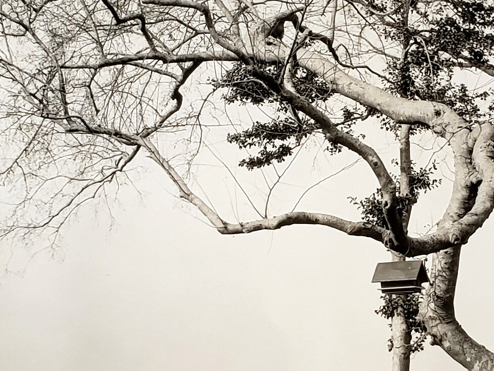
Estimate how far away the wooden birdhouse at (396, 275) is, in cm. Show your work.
Opposite edges: (372, 278), (428, 276)
Physical size: about 28.4 cm
Size in pixels = sqrt((428 - 372)^2 + (278 - 276)^2) = 56 px
Focal length: about 870 px
Distance = focal length * physical size / size in pixels = 870 * 28.4 / 56 = 441.2 cm
